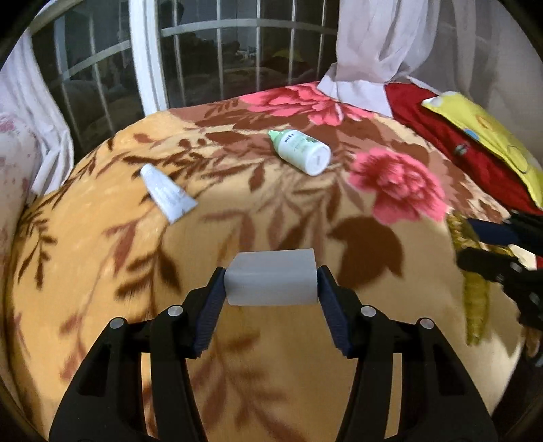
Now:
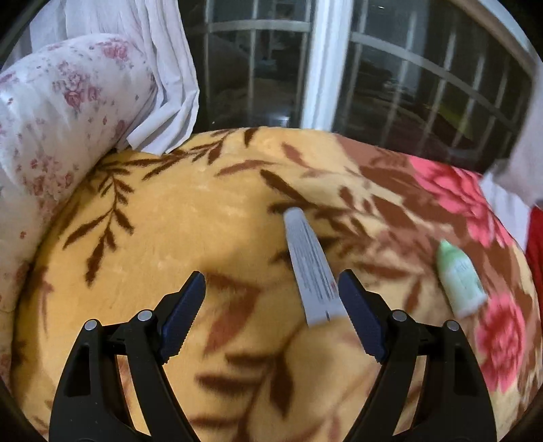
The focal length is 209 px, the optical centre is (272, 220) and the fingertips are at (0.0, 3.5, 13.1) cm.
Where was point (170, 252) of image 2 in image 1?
[81, 236]
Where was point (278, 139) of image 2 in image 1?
[130, 134]
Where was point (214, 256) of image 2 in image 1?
[106, 221]
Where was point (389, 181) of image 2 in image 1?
[223, 120]
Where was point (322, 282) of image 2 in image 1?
[172, 194]
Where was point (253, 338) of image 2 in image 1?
[139, 248]
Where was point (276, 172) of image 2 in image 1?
[132, 154]
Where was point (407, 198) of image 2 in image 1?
[237, 123]
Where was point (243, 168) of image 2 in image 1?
[111, 164]
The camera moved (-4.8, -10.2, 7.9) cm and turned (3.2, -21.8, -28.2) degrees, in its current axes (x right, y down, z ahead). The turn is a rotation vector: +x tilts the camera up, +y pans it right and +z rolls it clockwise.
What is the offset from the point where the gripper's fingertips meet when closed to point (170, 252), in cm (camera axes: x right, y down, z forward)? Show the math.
In image 1: (81, 236)
Lens distortion: too large to triangulate
Depth by eye ≈ 19.1 cm
Right of the camera ≈ -10.3 cm
Down from the camera ≈ 3.2 cm
From the fingertips = (right, down, depth) - fingertips = (-10.3, 3.2, 19.1) - (0.0, 3.5, 13.1) = (-10.3, -0.3, 6.0) cm
Between the fingers? no
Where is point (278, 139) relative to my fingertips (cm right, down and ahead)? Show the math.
In image 1: (130, 134)
Lens distortion: too large to triangulate
Depth by eye ≈ 30.3 cm
Right of the camera ≈ 0.8 cm
Down from the camera ≈ -12.4 cm
From the fingertips = (right, down, depth) - fingertips = (0.8, -12.4, 30.3) - (0.0, 3.5, 13.1) = (0.8, -15.9, 17.2) cm
Between the fingers? no
